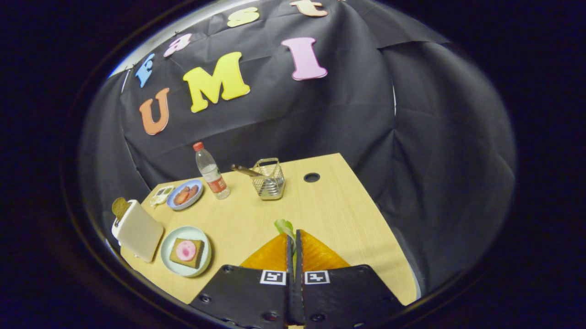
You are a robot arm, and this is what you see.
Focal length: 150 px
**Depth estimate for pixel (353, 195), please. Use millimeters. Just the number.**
396

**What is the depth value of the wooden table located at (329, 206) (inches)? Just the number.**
15.0

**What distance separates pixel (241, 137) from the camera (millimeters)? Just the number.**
710

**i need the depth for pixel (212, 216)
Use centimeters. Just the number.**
40.3

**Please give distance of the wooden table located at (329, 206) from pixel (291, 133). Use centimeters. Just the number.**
48.5

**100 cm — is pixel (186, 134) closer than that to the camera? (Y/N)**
Y

